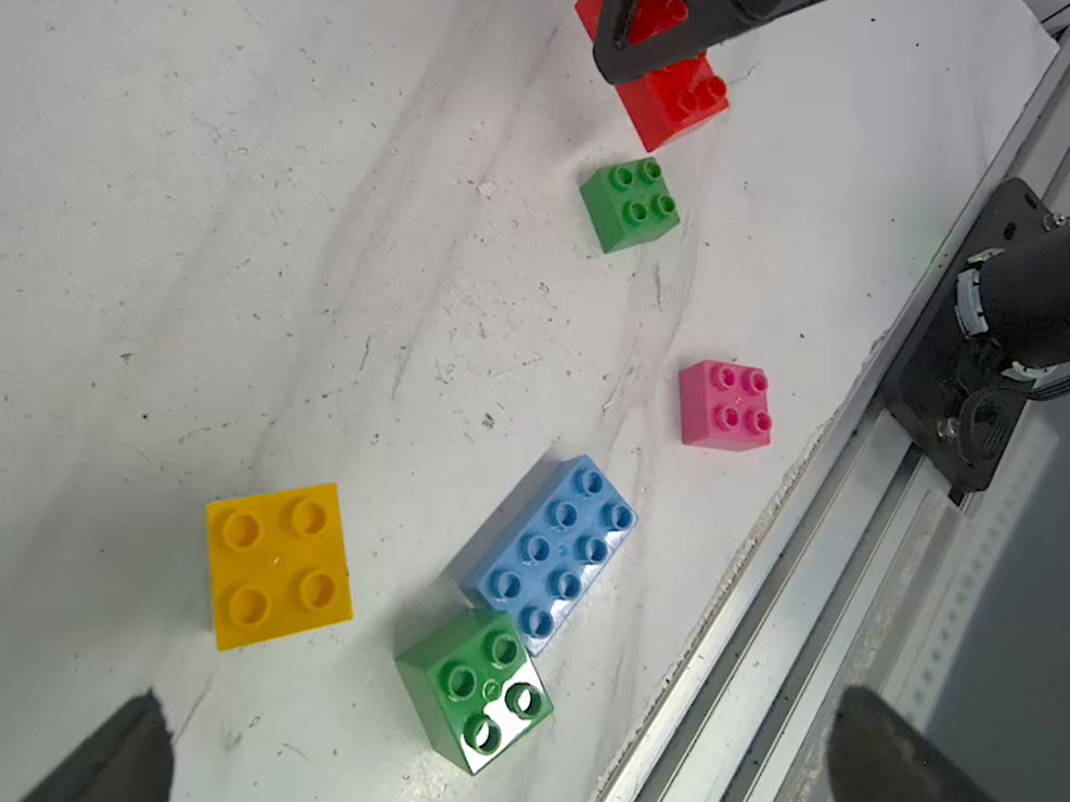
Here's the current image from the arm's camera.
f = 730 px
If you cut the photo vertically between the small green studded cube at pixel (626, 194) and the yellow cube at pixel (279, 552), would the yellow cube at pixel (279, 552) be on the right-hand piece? No.
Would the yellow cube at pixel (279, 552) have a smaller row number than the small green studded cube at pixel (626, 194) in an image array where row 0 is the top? No.
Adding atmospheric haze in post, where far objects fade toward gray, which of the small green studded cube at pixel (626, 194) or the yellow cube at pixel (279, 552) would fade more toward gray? The small green studded cube.
